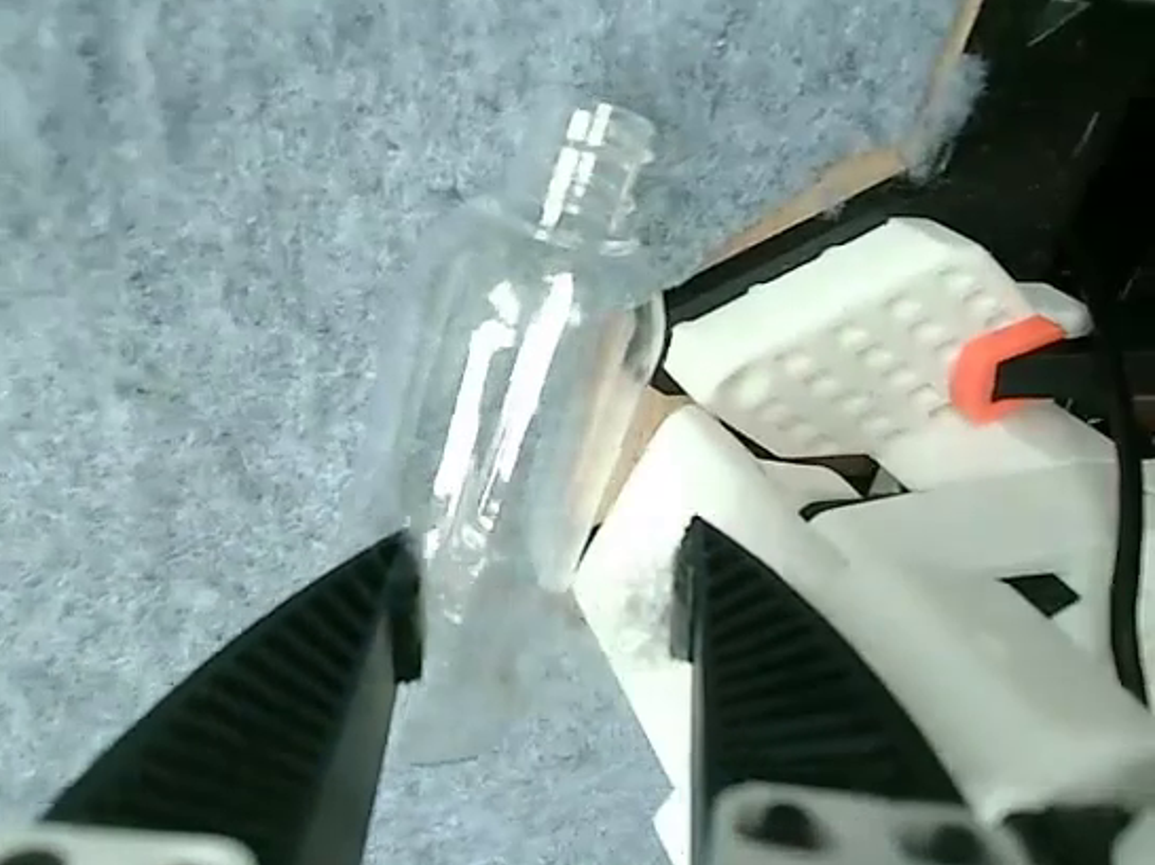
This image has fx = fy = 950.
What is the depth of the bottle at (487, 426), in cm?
18.4
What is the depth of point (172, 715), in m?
0.10
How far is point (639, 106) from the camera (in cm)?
15.4
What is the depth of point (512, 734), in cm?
23.1
